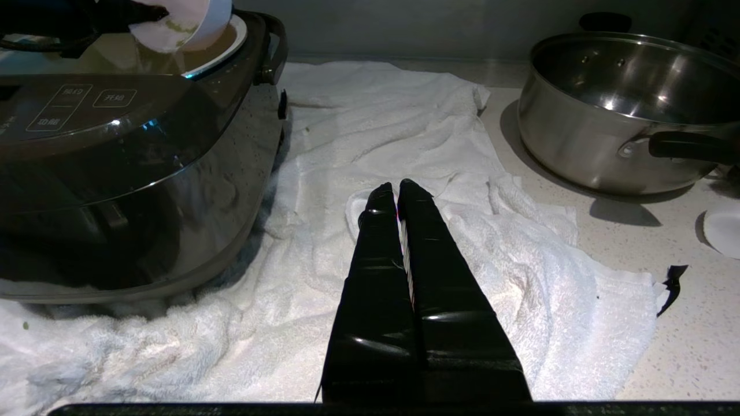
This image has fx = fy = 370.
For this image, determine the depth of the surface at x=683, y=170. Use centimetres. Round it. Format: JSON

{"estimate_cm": 39}

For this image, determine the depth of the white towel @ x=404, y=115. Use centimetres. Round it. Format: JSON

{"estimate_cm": 53}

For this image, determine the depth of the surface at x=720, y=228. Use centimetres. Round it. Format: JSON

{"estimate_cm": 41}

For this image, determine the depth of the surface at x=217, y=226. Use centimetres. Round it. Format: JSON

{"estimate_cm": 28}

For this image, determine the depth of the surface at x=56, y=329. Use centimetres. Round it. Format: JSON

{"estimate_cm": 31}

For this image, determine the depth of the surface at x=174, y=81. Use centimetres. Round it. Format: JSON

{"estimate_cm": 23}

